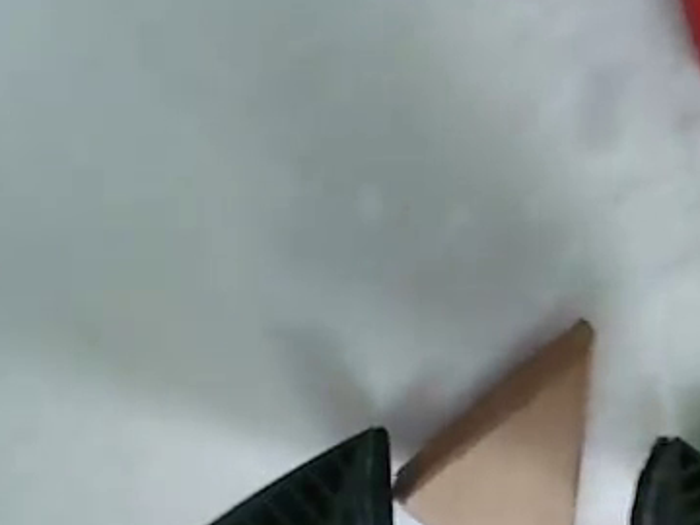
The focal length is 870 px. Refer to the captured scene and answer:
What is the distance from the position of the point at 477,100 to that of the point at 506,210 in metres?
0.014

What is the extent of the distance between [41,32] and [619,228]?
7.4cm

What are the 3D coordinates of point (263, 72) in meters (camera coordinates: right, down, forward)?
(-0.010, -0.022, 0.108)

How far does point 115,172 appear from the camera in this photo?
0.368 ft

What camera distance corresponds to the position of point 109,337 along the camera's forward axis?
0.392 ft

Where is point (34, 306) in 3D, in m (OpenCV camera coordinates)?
(-0.041, 0.006, 0.119)

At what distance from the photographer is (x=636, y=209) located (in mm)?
111

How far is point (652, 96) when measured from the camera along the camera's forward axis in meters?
0.106

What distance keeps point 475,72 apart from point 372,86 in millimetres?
13

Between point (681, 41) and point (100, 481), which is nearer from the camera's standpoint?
point (681, 41)

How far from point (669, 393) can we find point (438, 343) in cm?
3.4

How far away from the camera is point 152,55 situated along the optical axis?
0.108 m

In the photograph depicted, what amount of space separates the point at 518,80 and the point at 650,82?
0.053 feet

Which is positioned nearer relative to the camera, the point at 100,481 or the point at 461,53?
the point at 461,53

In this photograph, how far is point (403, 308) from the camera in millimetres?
116

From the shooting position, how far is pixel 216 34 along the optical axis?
10.6 cm

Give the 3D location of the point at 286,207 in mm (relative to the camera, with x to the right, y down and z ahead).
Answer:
(-8, -7, 113)

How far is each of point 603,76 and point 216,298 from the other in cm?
5.6

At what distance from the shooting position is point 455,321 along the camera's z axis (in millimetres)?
117

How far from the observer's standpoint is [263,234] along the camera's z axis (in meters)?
0.114
